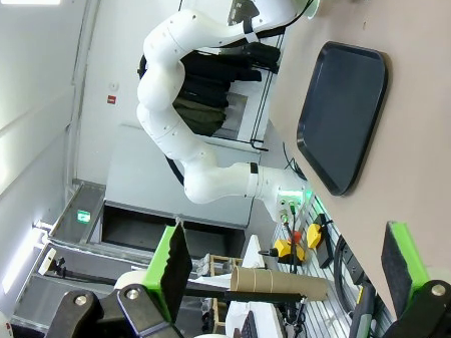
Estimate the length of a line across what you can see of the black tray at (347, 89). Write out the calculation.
Real span ≈ 26.6 cm
Opposite edges: (320, 179), (359, 47)
Apparent span = √((359 − 320)² + (179 − 47)²) = 138 px
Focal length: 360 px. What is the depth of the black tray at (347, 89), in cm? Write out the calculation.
Distance from the camera = focal length × real span ÷ apparent span = 360 × 26.6 ÷ 138 = 69.4 cm
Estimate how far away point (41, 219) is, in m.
3.43
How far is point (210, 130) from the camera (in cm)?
445.9
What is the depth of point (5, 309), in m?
2.51
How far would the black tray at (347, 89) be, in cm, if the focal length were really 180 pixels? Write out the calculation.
Distance from the camera = focal length × real span ÷ apparent span = 180 × 26.6 ÷ 138 = 34.7 cm
